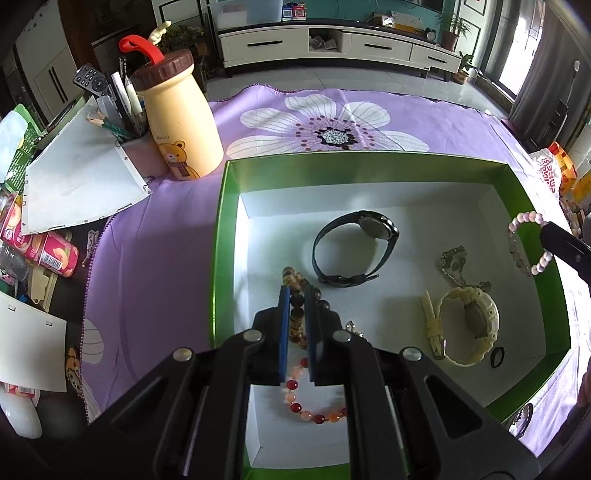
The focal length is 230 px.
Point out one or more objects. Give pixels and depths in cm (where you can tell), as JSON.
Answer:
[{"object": "green box", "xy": [222, 240], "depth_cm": 12.3}, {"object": "cream watch", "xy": [465, 325], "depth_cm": 14.7}, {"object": "brown bead bracelet", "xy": [289, 274]}, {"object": "small black ring", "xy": [498, 357]}, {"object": "pink bracelet", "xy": [525, 218]}, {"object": "brown lid", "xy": [162, 71], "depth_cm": 12.9}]

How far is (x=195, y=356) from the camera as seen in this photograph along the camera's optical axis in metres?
0.067

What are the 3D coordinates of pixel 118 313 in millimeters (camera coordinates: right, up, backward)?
(-172, -77, -160)

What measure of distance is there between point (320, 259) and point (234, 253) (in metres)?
0.072

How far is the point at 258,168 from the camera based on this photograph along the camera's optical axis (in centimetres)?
15.4

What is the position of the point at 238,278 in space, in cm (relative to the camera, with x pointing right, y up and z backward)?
(-4.0, -3.1, -15.3)

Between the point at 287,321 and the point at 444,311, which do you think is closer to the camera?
the point at 287,321

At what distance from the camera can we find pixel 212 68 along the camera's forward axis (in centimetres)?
127.1

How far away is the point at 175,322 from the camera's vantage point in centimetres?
16.1

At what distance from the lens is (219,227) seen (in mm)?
120

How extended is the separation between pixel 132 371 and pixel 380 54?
2.027 meters

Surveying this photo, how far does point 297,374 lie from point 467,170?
0.228m

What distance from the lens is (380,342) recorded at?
0.495ft

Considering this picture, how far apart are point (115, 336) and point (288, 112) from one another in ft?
1.155

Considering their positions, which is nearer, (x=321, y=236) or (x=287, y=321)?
(x=287, y=321)

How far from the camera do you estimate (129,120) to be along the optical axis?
20.0cm

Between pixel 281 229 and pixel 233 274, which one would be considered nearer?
pixel 233 274

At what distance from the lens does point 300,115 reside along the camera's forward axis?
292mm
